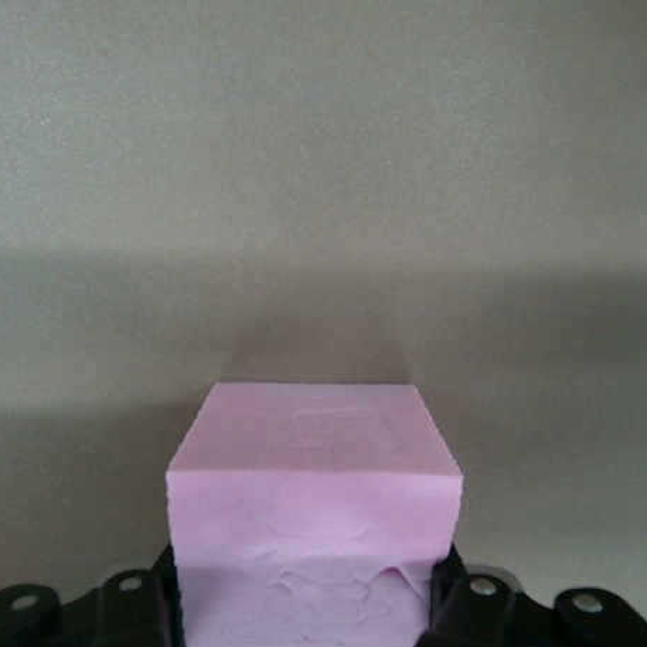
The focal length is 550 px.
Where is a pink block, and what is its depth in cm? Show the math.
Position in the image: (315, 494)
Endpoints: (170, 531), (452, 531)
Apparent size = 452 - 170 = 282 px
Physical size: about 5.7 cm
Distance from the camera = focal length * physical size / apparent size = 550 * 5.7 / 282 = 11.1 cm
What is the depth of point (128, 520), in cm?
17.4
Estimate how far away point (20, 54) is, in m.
0.141
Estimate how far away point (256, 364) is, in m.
0.165
